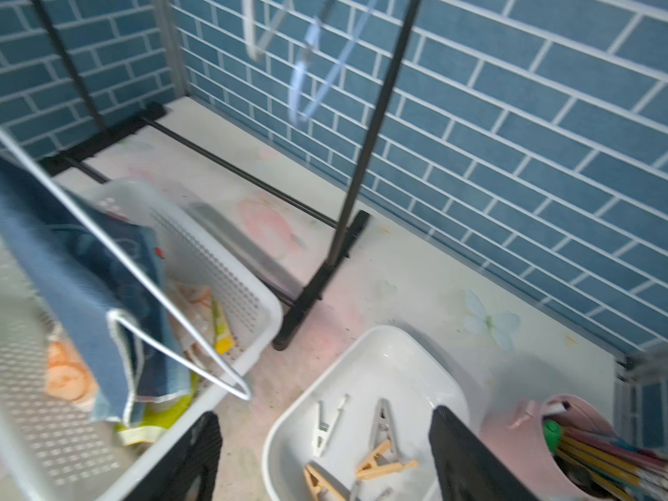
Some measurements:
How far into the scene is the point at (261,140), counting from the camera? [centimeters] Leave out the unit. 74.3
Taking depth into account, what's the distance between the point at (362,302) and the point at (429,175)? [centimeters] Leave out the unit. 26.4
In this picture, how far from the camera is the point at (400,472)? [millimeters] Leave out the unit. 360
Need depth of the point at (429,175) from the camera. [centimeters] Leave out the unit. 56.0
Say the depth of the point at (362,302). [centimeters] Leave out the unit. 50.2
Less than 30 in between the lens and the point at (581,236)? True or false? true
